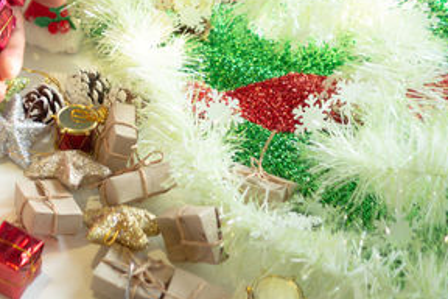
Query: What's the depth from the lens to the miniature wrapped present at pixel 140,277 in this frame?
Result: roughly 604 mm
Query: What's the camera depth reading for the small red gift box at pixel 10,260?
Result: roughly 595 mm
